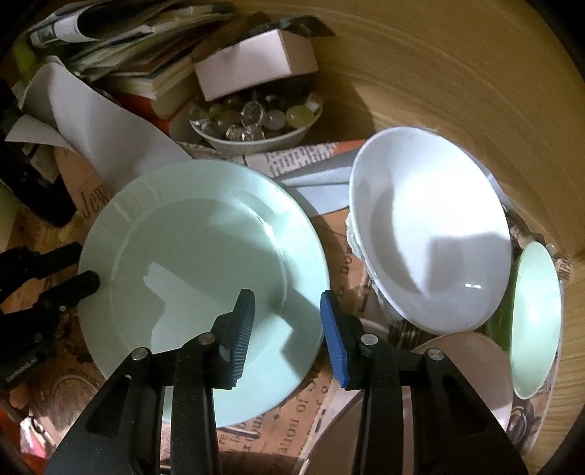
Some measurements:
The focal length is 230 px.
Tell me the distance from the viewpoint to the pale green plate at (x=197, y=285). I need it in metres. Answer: 0.139m
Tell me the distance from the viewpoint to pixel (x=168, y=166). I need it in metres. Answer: 0.149m
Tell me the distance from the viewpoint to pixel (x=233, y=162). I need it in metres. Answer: 0.153m
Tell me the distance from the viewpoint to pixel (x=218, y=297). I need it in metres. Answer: 0.138m
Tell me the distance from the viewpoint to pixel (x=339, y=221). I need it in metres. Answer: 0.160m
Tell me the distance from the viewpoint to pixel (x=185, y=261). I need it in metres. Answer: 0.144m
